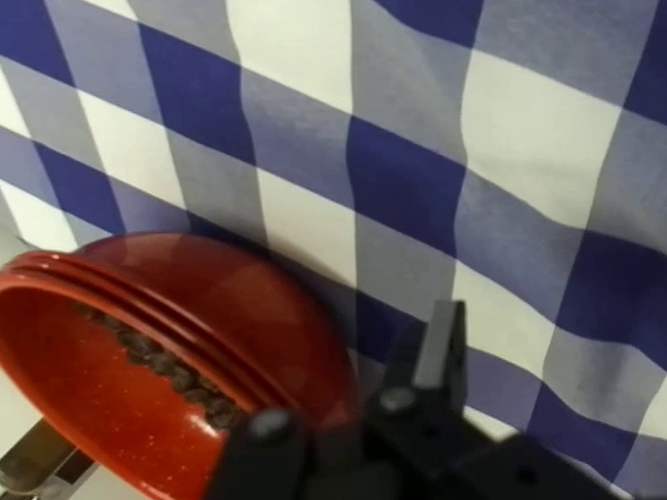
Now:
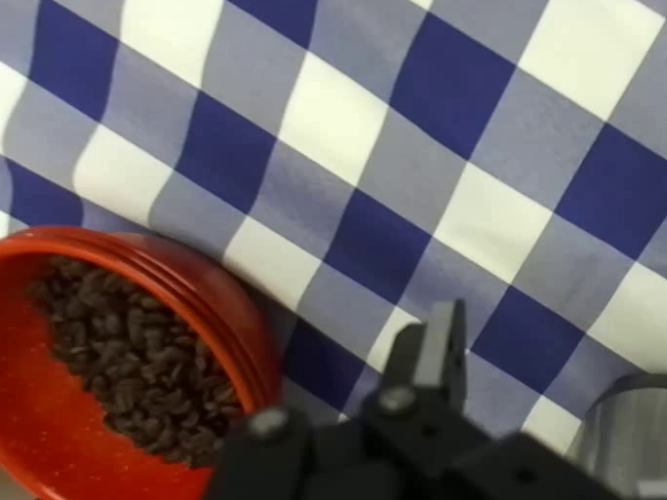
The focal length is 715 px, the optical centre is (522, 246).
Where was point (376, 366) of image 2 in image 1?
hidden
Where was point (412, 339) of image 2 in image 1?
on the gripper
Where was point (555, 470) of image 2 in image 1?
on the gripper
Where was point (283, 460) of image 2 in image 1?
on the gripper
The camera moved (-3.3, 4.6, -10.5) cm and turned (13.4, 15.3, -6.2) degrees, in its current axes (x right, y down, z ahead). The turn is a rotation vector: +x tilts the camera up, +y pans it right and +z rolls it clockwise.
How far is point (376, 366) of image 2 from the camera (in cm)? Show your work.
Same point in image 1: hidden, so can't triangulate
Depth: about 36.0 cm
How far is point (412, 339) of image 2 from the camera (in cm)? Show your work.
Same point in image 1: it moves with the camera, so can't triangulate
Depth: about 14.1 cm
